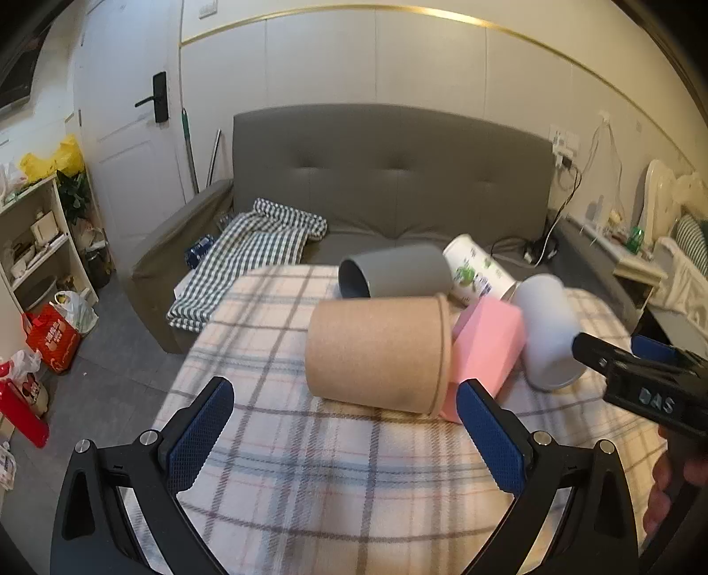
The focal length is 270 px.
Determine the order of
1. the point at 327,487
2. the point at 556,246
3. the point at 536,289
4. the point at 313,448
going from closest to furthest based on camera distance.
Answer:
the point at 327,487 → the point at 313,448 → the point at 536,289 → the point at 556,246

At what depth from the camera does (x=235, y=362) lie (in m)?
0.232

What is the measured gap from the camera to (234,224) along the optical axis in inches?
29.12

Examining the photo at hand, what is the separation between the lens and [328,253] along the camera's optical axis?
2.584ft

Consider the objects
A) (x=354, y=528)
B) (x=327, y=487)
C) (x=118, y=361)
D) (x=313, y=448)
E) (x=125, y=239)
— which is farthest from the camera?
(x=125, y=239)

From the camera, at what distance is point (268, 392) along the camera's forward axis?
0.209 meters

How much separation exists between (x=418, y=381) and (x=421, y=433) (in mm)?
62

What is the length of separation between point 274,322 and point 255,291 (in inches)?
2.53

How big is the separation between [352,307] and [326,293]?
0.453 feet

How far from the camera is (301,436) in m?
0.180

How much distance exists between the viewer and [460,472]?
0.154m

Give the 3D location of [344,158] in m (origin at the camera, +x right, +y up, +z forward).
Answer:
(0.000, 0.465, 0.787)

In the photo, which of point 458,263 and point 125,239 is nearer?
point 458,263

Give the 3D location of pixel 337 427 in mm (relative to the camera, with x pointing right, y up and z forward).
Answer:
(-5, -92, 188)

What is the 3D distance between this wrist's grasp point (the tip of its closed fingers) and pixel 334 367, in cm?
3.4

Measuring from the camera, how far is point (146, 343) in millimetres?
898

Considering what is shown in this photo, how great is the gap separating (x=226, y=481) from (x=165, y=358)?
92.2cm

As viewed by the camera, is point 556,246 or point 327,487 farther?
point 556,246

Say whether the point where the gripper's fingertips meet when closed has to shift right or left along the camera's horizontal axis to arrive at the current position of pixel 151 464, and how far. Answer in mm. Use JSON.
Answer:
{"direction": "left", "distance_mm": 52}

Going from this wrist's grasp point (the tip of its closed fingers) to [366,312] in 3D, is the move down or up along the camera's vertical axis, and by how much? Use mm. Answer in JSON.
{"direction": "up", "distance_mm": 29}

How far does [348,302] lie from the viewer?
0.186 m

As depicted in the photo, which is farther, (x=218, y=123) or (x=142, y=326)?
(x=142, y=326)

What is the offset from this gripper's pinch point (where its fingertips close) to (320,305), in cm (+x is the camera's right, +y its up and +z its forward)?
(-1.6, 3.3, 5.5)

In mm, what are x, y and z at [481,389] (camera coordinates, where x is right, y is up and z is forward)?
(53, -33, 92)

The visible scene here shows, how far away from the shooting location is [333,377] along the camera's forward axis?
6.56 inches

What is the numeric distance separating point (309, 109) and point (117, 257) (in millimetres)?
1534

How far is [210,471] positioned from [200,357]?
116 millimetres
